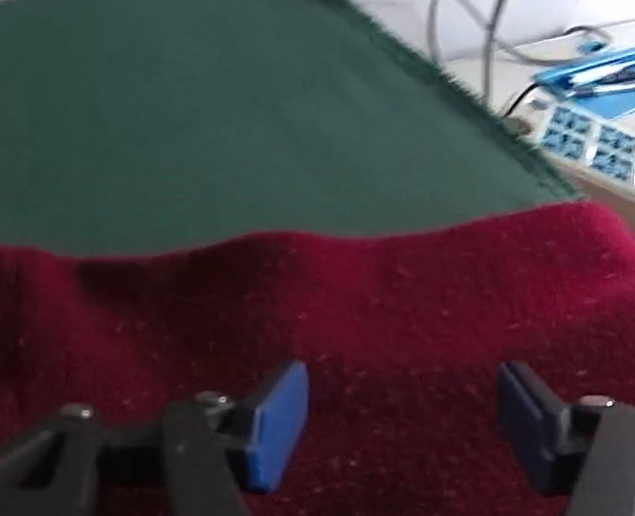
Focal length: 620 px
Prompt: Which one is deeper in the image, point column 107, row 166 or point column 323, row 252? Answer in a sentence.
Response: I think point column 107, row 166.

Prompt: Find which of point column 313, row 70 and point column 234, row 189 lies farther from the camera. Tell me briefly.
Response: Point column 313, row 70, I'd say.

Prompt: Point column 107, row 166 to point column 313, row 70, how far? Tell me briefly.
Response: About 11 centimetres, straight-line.

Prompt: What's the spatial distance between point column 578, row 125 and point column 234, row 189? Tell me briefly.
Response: Best guess: 31 centimetres.

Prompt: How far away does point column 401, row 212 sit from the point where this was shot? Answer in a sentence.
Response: That's 23 centimetres.

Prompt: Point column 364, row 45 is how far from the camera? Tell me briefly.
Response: Depth: 32 centimetres.

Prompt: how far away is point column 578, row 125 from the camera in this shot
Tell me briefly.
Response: Roughly 44 centimetres from the viewpoint.

